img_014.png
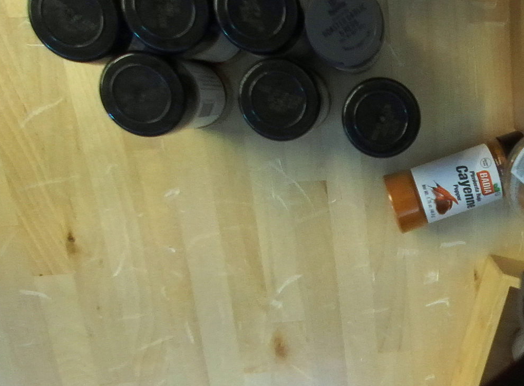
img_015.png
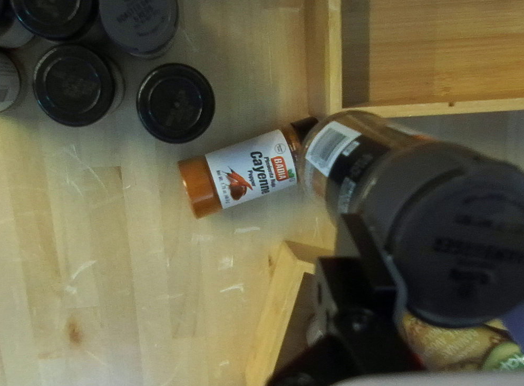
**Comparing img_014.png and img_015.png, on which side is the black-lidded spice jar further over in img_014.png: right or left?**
right

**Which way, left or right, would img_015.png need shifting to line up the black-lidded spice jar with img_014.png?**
right

